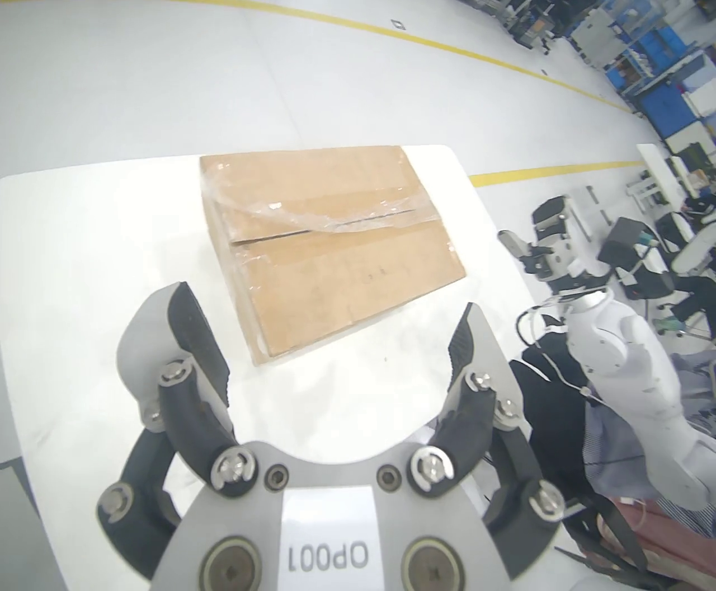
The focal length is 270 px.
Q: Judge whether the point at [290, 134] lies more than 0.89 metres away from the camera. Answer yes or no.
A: Yes
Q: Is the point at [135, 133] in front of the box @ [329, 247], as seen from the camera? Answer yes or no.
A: No
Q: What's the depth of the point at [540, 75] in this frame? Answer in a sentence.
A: The point at [540, 75] sits about 3.44 metres away.
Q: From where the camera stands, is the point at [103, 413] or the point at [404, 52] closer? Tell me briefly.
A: The point at [103, 413].
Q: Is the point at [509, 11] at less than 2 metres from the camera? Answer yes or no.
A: No
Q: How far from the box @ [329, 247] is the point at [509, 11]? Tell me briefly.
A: approx 5.68 metres
